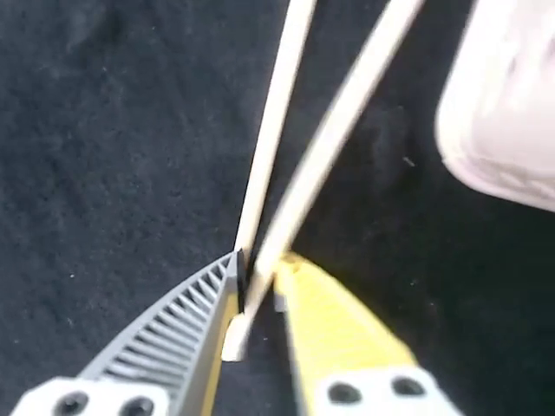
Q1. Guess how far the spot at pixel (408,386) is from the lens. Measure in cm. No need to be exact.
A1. Estimated at 8 centimeters.

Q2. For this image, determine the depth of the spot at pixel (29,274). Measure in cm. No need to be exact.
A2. That's 15 centimeters.

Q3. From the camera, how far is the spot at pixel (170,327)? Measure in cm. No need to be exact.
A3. The camera is 10 centimeters from the spot at pixel (170,327).

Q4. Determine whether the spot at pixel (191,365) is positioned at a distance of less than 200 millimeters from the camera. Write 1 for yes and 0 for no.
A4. 1

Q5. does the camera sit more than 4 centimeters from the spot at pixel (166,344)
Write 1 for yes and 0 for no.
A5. 1

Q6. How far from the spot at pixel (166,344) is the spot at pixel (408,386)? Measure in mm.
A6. Close to 52 millimeters.

